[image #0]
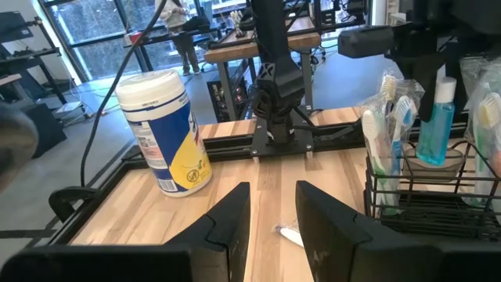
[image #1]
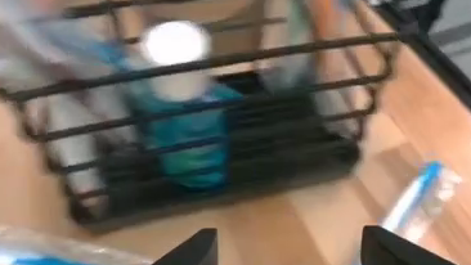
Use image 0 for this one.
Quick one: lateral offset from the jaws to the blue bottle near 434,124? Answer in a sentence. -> It's 0.174m to the right.
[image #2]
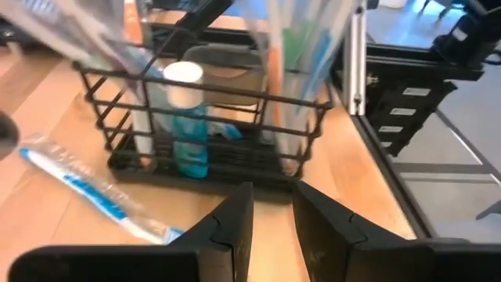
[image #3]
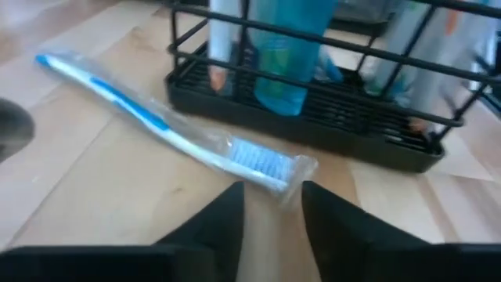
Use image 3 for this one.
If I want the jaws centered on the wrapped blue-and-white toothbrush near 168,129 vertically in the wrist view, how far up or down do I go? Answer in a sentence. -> Jog 0.020m up.
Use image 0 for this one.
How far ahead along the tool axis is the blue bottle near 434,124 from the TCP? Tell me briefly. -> Around 0.149m forward.
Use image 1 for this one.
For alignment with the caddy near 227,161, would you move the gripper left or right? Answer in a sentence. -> That's left.
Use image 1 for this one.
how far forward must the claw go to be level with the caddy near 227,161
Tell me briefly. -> Close to 0.106m.
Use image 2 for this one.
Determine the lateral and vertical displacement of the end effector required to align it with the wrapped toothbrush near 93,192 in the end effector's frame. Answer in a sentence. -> You'd go 0.134m to the left and 0.047m down.
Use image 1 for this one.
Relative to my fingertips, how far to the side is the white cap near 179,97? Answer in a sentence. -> It's 0.039m to the left.
